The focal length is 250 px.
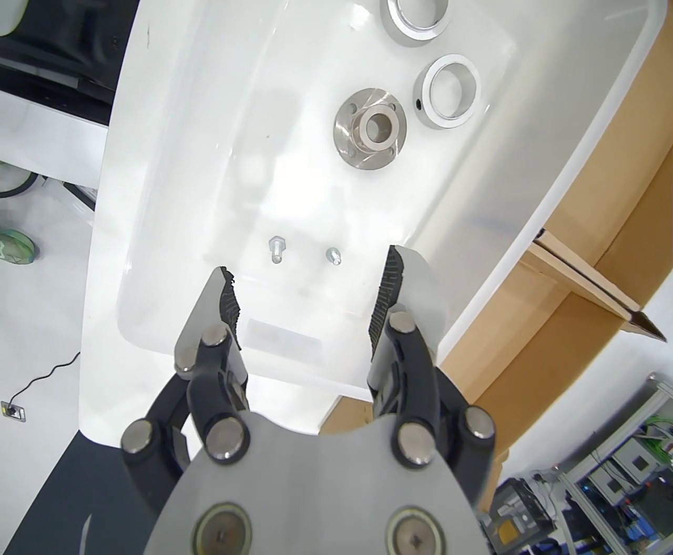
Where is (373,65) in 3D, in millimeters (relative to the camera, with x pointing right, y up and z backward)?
(37, 148, -175)

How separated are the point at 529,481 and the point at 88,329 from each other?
3.336 meters

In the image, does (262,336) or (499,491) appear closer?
(262,336)

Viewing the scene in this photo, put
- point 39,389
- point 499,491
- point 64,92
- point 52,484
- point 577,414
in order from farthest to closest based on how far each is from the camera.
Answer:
point 499,491 > point 577,414 > point 39,389 > point 52,484 > point 64,92

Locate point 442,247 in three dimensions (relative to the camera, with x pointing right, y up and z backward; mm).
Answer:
(106, 20, -220)

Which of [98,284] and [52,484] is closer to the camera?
[98,284]

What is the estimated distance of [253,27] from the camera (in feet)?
0.515

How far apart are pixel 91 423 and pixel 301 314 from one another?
0.935ft

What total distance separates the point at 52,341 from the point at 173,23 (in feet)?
4.609

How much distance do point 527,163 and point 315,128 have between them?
0.494 ft

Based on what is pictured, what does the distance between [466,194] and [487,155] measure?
36 mm

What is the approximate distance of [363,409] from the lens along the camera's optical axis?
263 millimetres

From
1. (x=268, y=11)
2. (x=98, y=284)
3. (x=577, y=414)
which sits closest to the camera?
(x=268, y=11)

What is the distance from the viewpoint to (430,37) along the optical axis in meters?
0.165

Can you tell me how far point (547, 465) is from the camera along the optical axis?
2018 mm

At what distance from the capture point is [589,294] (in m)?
0.225

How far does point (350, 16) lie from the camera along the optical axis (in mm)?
161

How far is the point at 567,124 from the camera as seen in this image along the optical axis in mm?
136

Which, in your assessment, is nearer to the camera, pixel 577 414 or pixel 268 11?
pixel 268 11

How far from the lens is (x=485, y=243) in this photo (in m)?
0.170

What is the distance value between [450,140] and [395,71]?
7.0 centimetres

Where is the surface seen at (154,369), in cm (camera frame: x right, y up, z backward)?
(-17.6, -10.5, -26.4)

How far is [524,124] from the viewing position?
0.585 feet
